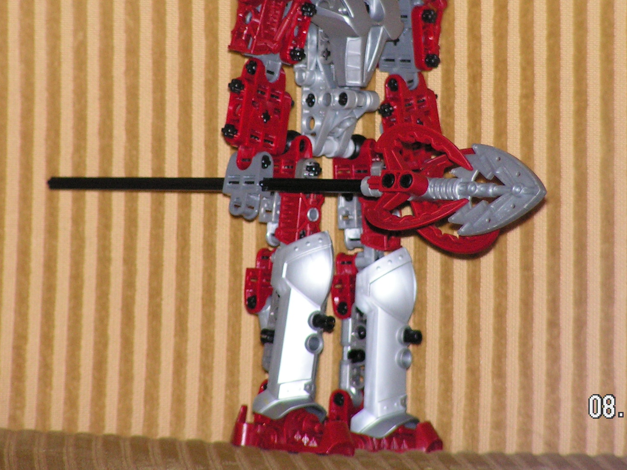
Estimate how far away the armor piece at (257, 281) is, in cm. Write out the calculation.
Edge pixels: (260, 249), (258, 313)
Real size ≈ 2.2 cm
Size in the image = sqrt((260 - 258)^2 + (313 - 249)^2) = 64 px
Focal length ≈ 5650 px
Distance from the camera = focal length * real size / size in the image = 5650 * 2.2 / 64 = 194.2 cm
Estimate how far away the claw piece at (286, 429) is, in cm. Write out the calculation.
Edge pixels: (233, 427), (352, 437)
Real size ≈ 4.2 cm
Size in the image = sqrt((352 - 233)^2 + (437 - 427)^2) = 119 px
Distance from the camera = focal length * real size / size in the image = 5650 * 4.2 / 119 = 199.4 cm
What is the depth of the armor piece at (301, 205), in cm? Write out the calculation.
Edge pixels: (291, 130), (292, 241)
Real size ≈ 3.9 cm
Size in the image = sqrt((292 - 291)^2 + (241 - 130)^2) = 111 px
Distance from the camera = focal length * real size / size in the image = 5650 * 3.9 / 111 = 198.5 cm
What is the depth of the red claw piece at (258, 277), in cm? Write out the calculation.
Edge pixels: (259, 250), (257, 313)
Real size ≈ 2.2 cm
Size in the image = sqrt((259 - 257)^2 + (313 - 250)^2) = 63 px
Distance from the camera = focal length * real size / size in the image = 5650 * 2.2 / 63 = 197.3 cm
